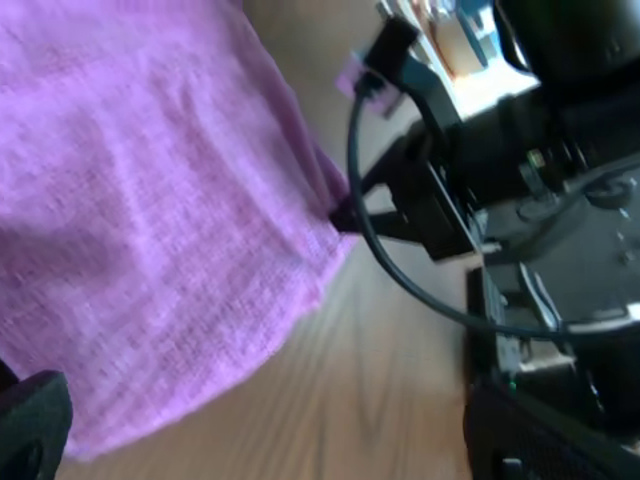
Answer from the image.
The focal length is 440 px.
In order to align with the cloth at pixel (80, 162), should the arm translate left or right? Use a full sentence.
To bring the tool in line with the cloth, nudge it left.
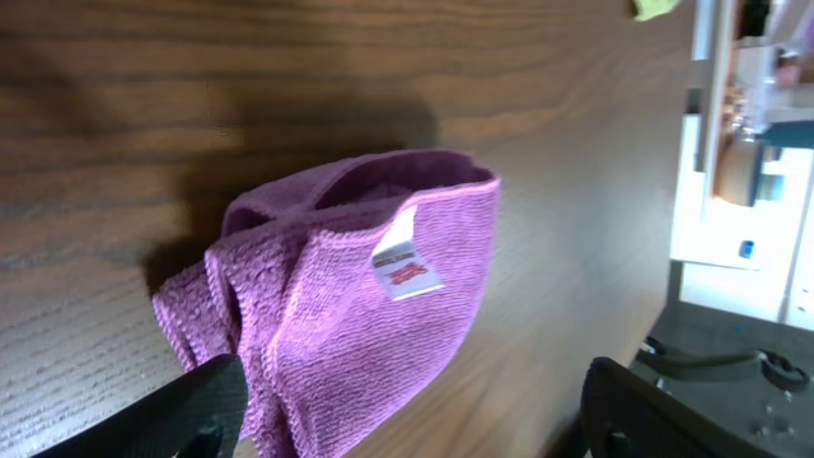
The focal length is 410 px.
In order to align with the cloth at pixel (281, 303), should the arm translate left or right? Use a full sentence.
To bring the tool in line with the cloth at pixel (281, 303), nudge it left.
